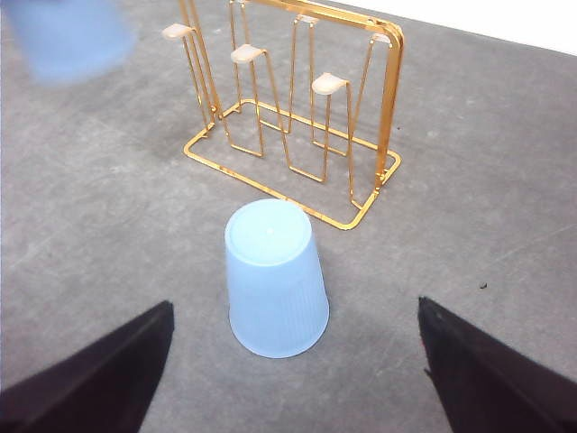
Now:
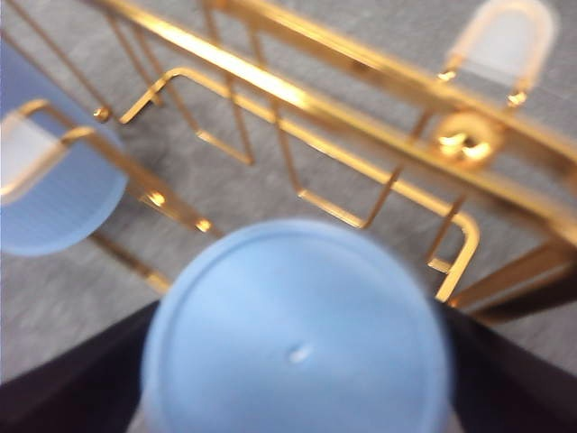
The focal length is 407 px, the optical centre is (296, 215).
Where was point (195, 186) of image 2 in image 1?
[258, 143]
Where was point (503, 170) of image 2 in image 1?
[411, 136]
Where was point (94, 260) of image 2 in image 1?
[205, 170]
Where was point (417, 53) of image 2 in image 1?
[369, 96]
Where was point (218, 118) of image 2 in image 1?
[269, 118]
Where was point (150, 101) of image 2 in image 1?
[232, 112]
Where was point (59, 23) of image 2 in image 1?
[178, 82]
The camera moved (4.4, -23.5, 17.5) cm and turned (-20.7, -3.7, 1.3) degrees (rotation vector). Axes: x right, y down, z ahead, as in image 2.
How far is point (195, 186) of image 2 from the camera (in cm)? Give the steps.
Match in image 1: (258, 143)
Lens distortion: small
With the camera's turn undone = (258, 143) rotated by (20.7, 3.7, -1.3) degrees = (277, -25)
Parallax in y = -25 - 186 = -211 px
Pixels from centre = -25 - 215 = -240 px
Depth = (focal length * move down - pixels from centre * move ahead) / parallax = (407 * (-23.5) - (-240) * 17.5) / (-211) = (-9564.5 - (-4200)) / (-211) = -5364.5 / (-211) = 25.4 cm
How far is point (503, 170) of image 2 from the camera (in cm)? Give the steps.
Match in image 1: (411, 136)
Lens distortion: small
With the camera's turn undone = (411, 136) rotated by (20.7, 3.7, -1.3) degrees = (457, -44)
Parallax in y = -44 - 170 = -214 px
Pixels from centre = -44 - 215 = -259 px
Depth = (focal length * move down - pixels from centre * move ahead) / parallax = (407 * (-23.5) - (-259) * 17.5) / (-214) = (-9564.5 - (-4532.5)) / (-214) = -5032 / (-214) = 23.5 cm
